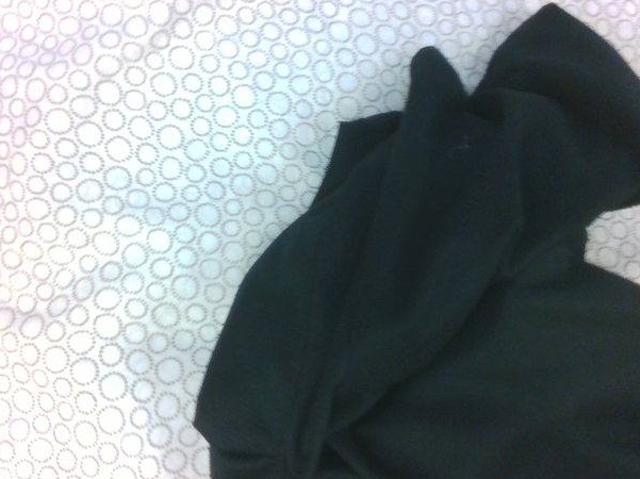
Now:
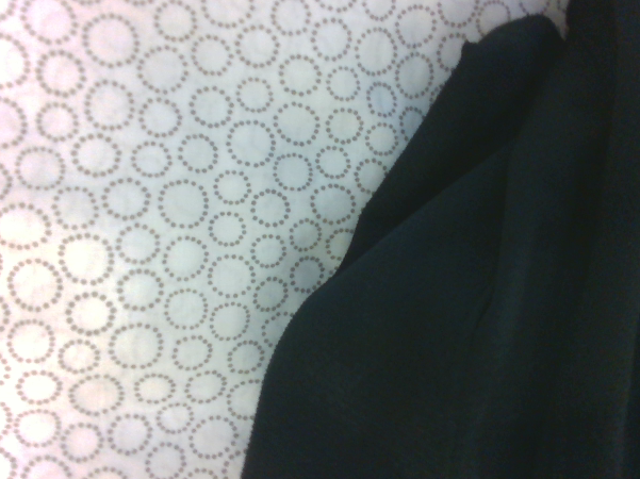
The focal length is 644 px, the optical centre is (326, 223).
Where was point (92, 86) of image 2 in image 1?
[164, 158]
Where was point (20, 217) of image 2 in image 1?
[127, 223]
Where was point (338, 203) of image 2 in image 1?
[291, 214]
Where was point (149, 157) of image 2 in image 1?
[191, 191]
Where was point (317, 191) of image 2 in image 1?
[279, 208]
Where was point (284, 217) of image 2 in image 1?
[261, 221]
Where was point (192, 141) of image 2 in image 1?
[212, 183]
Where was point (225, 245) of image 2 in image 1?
[229, 237]
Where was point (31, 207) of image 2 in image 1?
[132, 217]
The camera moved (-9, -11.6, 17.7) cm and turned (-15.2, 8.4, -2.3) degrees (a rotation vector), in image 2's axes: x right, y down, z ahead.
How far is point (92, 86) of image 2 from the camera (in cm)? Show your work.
In image 1: (164, 158)
Lens distortion: small
Without the rotation = (164, 158) rotated by (15.2, -8.4, 2.3) degrees = (50, -42)
Disparity in y = -42 - 86 = -128 px
Pixels from centre = -42 - 223 = -265 px
Depth = (focal length * move down - pixels from centre * move ahead) / disparity = (644 * (-11.6) - (-265) * 17.7) / (-128) = (-7470.4 - (-4690.5)) / (-128) = -2779.9 / (-128) = 21.7 cm
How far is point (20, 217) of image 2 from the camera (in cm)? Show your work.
In image 1: (127, 223)
Lens distortion: small
Without the rotation = (127, 223) rotated by (15.2, -8.4, 2.3) degrees = (11, 31)
Disparity in y = 31 - 217 = -186 px
Pixels from centre = 31 - 223 = -192 px
Depth = (focal length * move down - pixels from centre * move ahead) / disparity = (644 * (-11.6) - (-192) * 17.7) / (-186) = (-7470.4 - (-3398.4)) / (-186) = -4072 / (-186) = 21.9 cm
